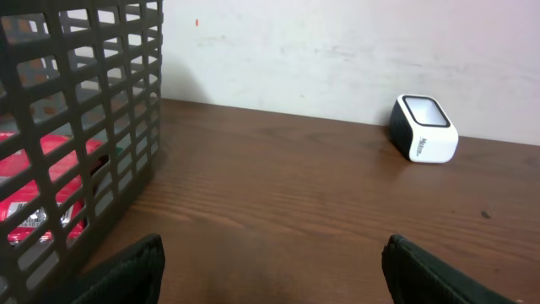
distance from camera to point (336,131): 0.57 metres
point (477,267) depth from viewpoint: 0.30 metres
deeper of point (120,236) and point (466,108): point (466,108)
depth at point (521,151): 0.58 metres
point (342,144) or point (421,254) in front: point (421,254)
